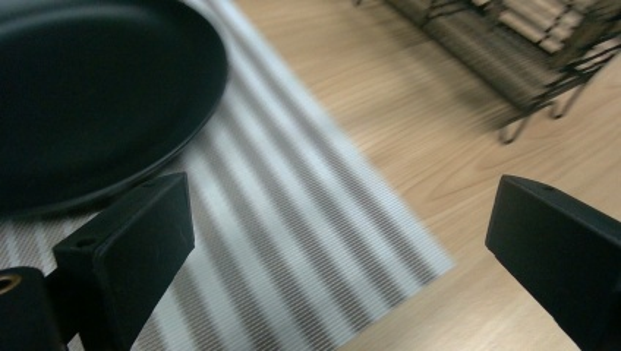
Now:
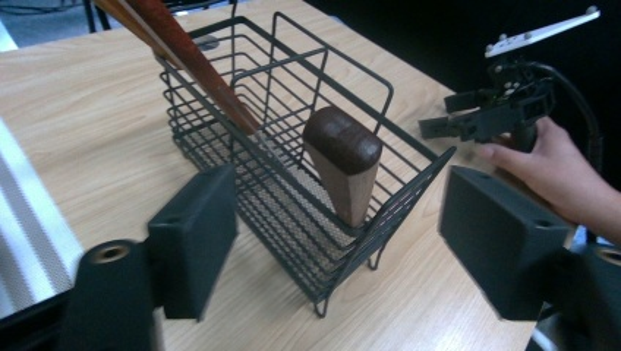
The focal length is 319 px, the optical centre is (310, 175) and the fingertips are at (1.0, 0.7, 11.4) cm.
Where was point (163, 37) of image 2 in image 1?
out of view
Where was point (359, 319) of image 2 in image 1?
[545, 154]
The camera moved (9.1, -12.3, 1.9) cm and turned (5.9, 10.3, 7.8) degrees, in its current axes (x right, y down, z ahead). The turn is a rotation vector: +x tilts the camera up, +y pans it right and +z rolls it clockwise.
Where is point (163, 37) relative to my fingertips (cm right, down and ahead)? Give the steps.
Match in image 1: out of view, so can't triangulate
Estimated depth: about 12.1 cm
Right of the camera = (x - centre x) * depth / focal length = (163 - 310) * 12.1 / 319 = -5.6 cm
Down from the camera = (y - centre y) * depth / focal length = (37 - 175) * 12.1 / 319 = -5.2 cm
From the fingertips = (right, down, depth) - fingertips = (-5.6, -5.2, 12.1) - (1.0, 0.7, 11.4) = (-6.6, -5.9, 0.7) cm
Between the fingers? no
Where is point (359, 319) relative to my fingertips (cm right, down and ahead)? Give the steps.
Match in image 1: (545, 154)
Lens distortion: small
Without the rotation = (545, 154) rotated by (-5.9, -10.3, -7.8) degrees = (463, 163)
Parallax in y = 163 - 319 = -156 px
Pixels from centre = 163 - 175 = -12 px
Depth = (focal length * move down - pixels from centre * move ahead) / parallax = (319 * (-12.3) - (-12) * 1.9) / (-156) = (-3923.7 - (-22.8)) / (-156) = -3900.9 / (-156) = 25.0 cm
Right of the camera = (x - centre x) * depth / focal length = (359 - 310) * 25.0 / 319 = 3.8 cm
Down from the camera = (y - centre y) * depth / focal length = (319 - 175) * 25.0 / 319 = 11.3 cm
From the fingertips = (right, down, depth) - fingertips = (3.8, 11.3, 25.0) - (1.0, 0.7, 11.4) = (2.8, 10.6, 13.6) cm
Between the fingers? no
